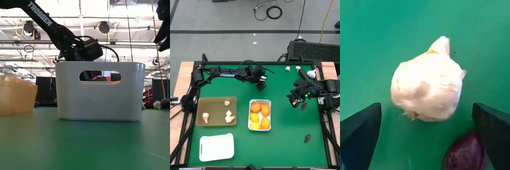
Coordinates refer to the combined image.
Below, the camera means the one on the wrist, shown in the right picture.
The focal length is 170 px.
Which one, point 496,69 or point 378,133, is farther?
point 496,69

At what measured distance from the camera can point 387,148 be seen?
4.63 inches

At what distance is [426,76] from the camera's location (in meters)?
0.095

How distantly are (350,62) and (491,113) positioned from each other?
0.351 feet

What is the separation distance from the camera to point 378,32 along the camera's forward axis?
0.434 feet

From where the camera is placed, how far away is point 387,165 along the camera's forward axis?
0.379ft

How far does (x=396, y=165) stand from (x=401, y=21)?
11.1 centimetres

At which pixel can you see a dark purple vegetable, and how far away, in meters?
(464, 155), 0.106 meters

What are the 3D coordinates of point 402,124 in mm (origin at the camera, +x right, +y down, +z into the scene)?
(-17, 29, 121)

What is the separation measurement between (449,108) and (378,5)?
105 mm

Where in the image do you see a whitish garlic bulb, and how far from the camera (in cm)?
[427,90], 9.3 cm

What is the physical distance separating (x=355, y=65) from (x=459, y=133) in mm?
94

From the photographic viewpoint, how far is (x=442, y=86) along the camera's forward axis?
0.094m

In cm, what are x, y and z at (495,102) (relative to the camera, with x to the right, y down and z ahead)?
(5.2, 1.3, 12.6)

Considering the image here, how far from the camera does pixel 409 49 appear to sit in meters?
0.131

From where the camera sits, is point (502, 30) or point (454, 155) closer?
point (454, 155)

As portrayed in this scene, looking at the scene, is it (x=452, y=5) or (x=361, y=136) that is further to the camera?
(x=452, y=5)

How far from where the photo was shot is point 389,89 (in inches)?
4.91

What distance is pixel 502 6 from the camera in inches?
5.50
